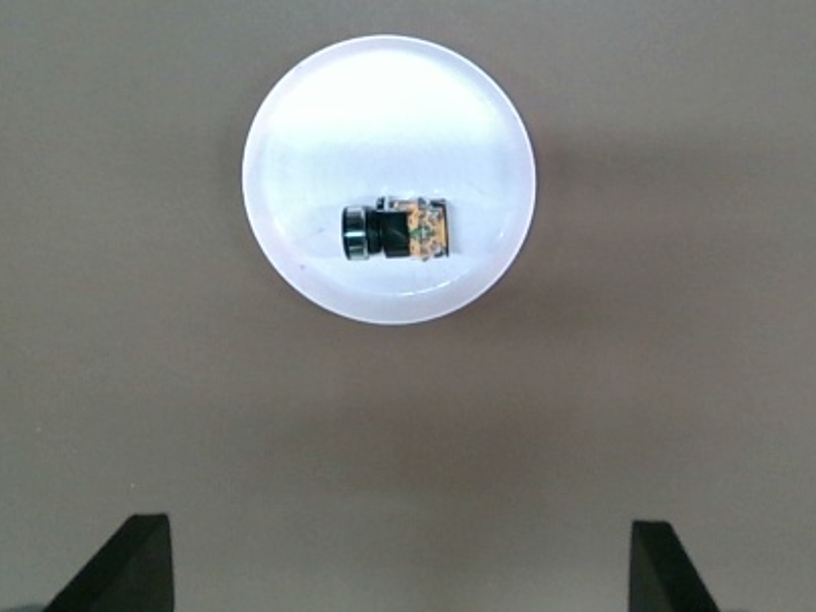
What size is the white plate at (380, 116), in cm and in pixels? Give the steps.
True size ≈ 18.4 cm
Edge pixels: (243, 179), (534, 179)
Size in pixels = 534 − 243 = 291 px
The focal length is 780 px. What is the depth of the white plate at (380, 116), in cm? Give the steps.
Distance = focal length × true size / size in pixels = 780 × 18.4 / 291 = 49.3 cm
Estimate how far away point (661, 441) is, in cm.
55.7
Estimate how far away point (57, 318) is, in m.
0.539
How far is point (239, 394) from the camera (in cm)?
55.3
